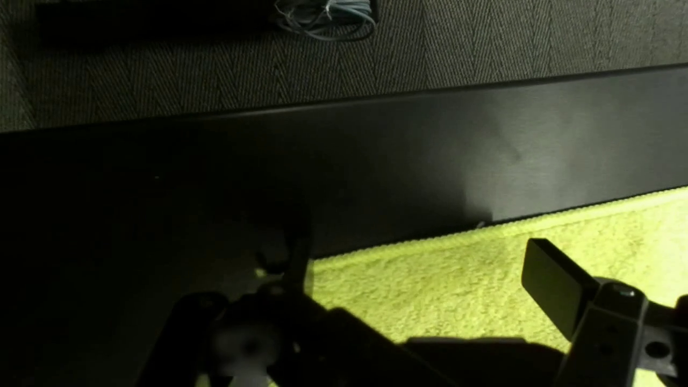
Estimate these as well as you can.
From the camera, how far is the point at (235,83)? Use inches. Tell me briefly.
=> Measured from the camera, the point at (235,83) is 30 in away.
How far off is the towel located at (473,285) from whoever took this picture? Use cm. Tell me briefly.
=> The z-distance from the camera to the towel located at (473,285) is 18 cm.
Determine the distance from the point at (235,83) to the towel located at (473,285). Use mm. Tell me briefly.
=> The distance separating the point at (235,83) and the towel located at (473,285) is roughly 703 mm.
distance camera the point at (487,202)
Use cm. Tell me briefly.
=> The point at (487,202) sits 17 cm from the camera.
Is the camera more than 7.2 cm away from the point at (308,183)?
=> Yep.
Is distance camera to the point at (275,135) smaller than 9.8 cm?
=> Nope.
